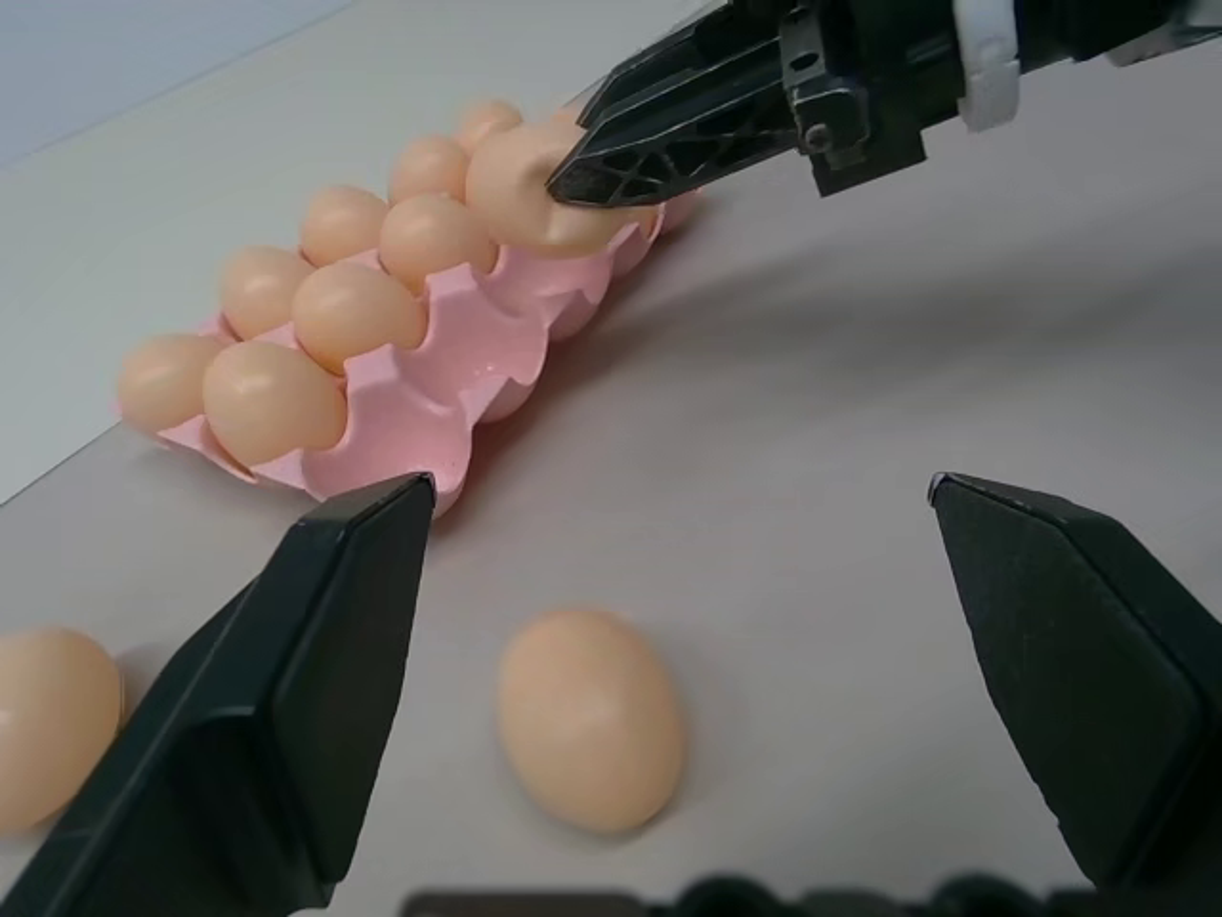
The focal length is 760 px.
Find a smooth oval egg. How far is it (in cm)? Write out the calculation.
Pixel: (159, 390)
Edges: (146, 432), (180, 334)
Size in the image = √((180 − 146)² + (432 − 334)²) = 104 px
Actual size ≈ 3.4 cm
Distance from the camera = focal length × actual size ÷ size in the image = 760 × 3.4 ÷ 104 = 24.8 cm
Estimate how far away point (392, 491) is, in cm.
8.9
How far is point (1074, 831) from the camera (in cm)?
7.5
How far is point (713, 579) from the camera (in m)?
0.203
